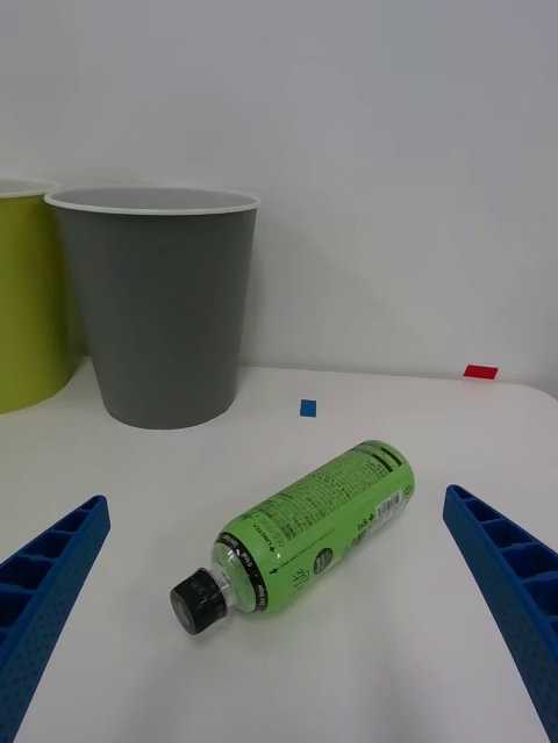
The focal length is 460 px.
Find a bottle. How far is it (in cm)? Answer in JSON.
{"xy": [305, 533], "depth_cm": 29.8}
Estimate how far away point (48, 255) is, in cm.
47.5
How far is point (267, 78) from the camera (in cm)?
48.7
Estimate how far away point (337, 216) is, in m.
0.552
